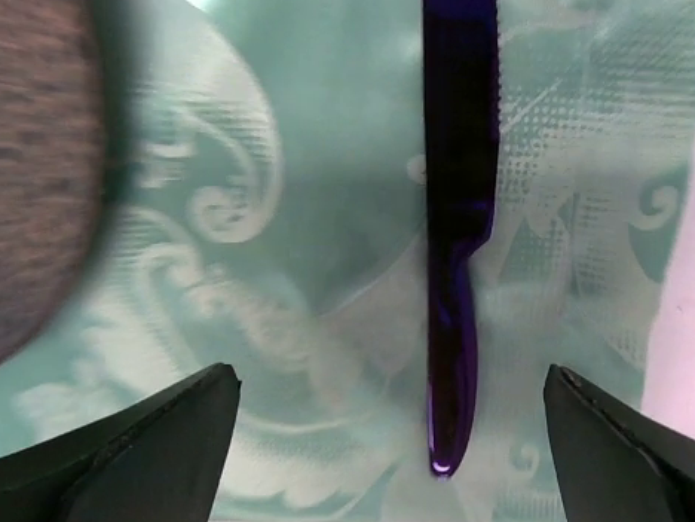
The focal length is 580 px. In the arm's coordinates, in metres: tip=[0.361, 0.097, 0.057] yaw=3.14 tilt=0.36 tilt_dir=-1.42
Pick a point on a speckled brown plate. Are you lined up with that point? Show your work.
Speckled brown plate: at (20, 73)
Going straight down, the gripper lands at: (403, 296)
Gap right in the image ≈ -0.097 m
Gap up in the image ≈ 0.068 m
Image right, in the arm's axes = (cos(yaw), sin(yaw)) = (cos(3.14), sin(3.14)) = (-1.000, 0.002)
Image up, in the arm's axes = (-sin(yaw), cos(yaw)) = (-0.002, -1.000)
Move = gap right · image right + gap up · image up = -0.097 · (-1.000, 0.002) + 0.068 · (-0.002, -1.000) = (0.097, -0.068) m
New position = tip + move = (0.361, 0.097) + (0.097, -0.068) = (0.458, 0.029) m
Distance to move = √(0.097² + (-0.068)²) = 0.118 m
Lined up (within 0.02 m)? 0.118 ≥ 0.02, so no
